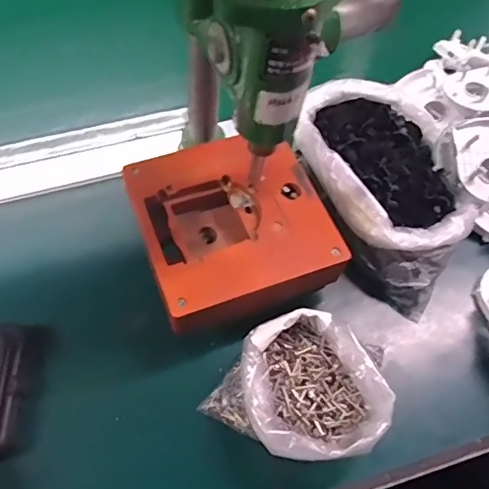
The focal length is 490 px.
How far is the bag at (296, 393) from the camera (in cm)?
38.8
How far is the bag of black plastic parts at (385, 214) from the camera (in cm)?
48.1
